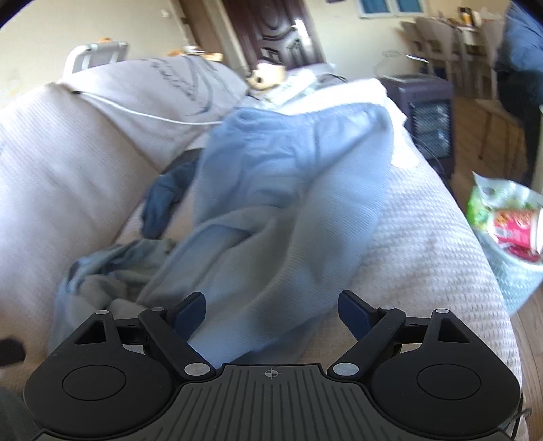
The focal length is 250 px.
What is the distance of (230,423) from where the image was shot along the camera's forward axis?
0.124 feet

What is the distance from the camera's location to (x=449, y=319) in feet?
0.245

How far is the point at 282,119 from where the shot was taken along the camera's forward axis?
33.2 cm

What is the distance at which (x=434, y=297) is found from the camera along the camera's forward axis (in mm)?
188

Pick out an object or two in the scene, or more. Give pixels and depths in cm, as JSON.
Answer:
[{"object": "dark blue garment", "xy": [163, 200], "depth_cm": 45.7}, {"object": "white sofa", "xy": [417, 244], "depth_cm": 23.2}]

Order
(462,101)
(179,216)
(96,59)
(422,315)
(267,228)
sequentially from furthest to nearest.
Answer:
(462,101) → (96,59) → (179,216) → (267,228) → (422,315)

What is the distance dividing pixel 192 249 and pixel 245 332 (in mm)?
124

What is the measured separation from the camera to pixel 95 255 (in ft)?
1.095

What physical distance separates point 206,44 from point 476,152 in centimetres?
269.9

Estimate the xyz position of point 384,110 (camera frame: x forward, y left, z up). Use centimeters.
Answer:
(27.7, -14.3, 16.0)

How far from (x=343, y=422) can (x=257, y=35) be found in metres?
3.809

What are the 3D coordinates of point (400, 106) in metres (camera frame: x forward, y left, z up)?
(0.719, -0.441, 0.442)

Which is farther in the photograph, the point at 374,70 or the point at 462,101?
the point at 374,70

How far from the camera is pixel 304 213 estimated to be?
0.230 metres

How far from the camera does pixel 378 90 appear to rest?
1.173ft

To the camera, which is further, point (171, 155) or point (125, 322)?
point (171, 155)

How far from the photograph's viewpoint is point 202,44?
2128 millimetres

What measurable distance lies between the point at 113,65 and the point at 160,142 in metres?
0.434
